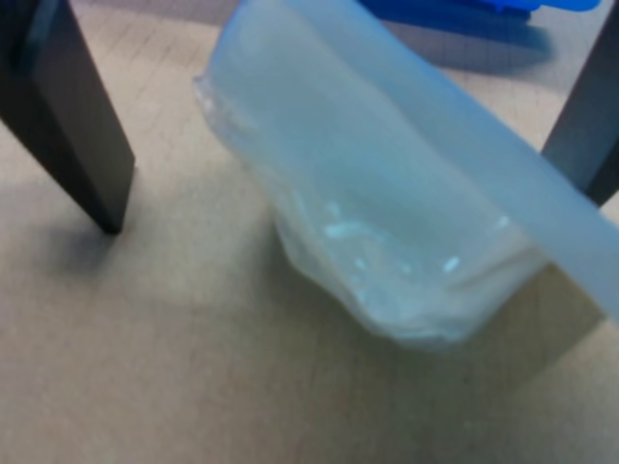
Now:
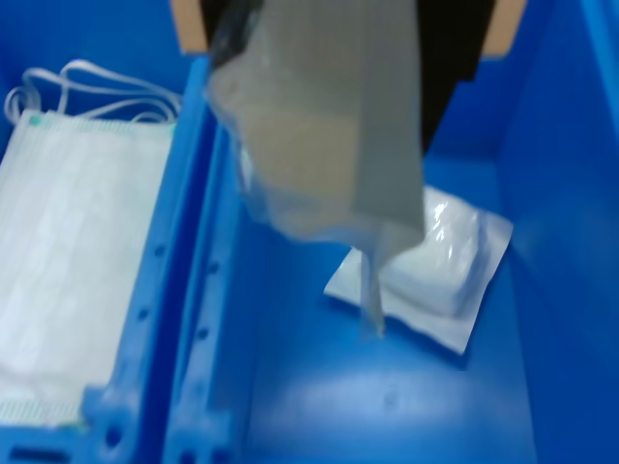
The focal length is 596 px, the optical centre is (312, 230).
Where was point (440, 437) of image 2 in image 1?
out of view
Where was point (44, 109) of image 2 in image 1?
out of view
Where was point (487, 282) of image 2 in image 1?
out of view
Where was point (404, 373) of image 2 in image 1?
out of view
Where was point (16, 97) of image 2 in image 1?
out of view
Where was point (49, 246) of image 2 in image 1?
out of view
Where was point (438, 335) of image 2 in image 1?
out of view
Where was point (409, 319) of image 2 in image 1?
out of view
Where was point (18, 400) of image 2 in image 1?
out of view
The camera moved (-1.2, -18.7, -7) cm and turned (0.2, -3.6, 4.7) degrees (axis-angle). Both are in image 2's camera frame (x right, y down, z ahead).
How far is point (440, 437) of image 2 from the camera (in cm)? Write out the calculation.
Match in image 1: out of view, so can't triangulate
Depth ~ 26.5 cm
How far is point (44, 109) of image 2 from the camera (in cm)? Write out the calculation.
Match in image 1: out of view, so can't triangulate
Depth ~ 35.1 cm
